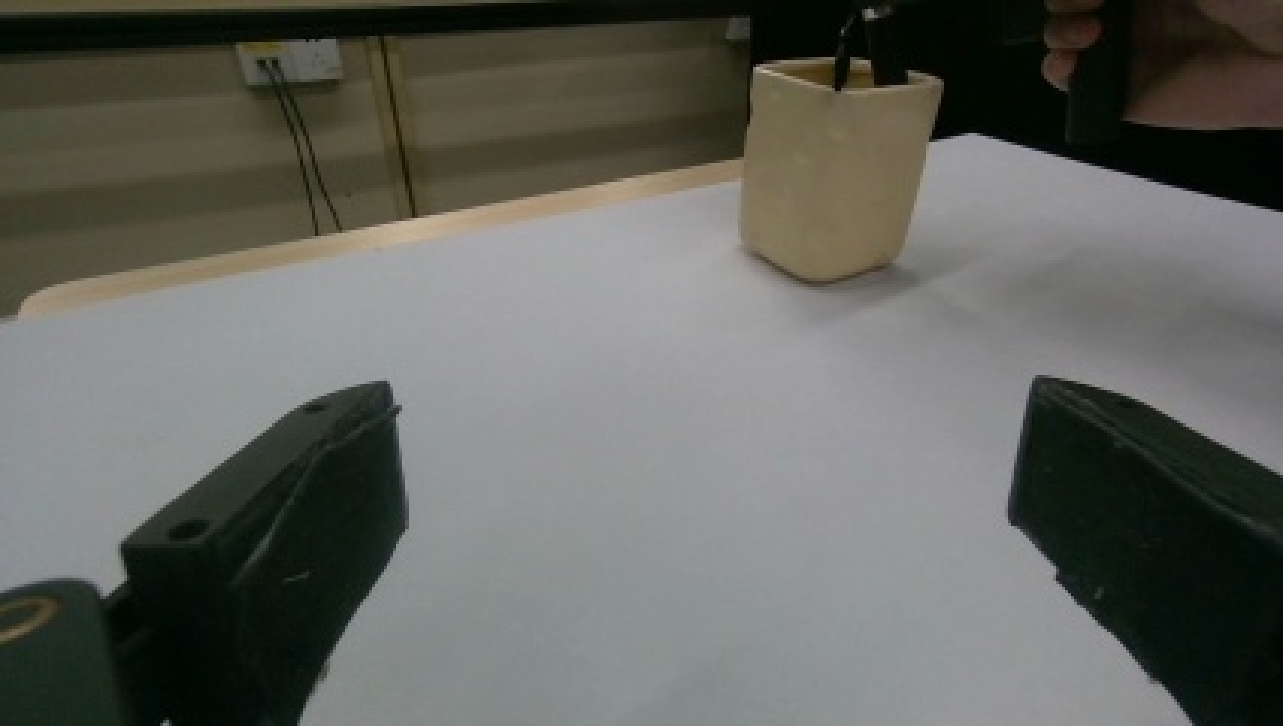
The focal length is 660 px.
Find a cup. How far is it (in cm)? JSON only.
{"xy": [836, 149], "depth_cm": 33.1}
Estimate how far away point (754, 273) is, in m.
0.392
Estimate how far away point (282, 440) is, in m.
0.073
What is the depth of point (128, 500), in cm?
23.3
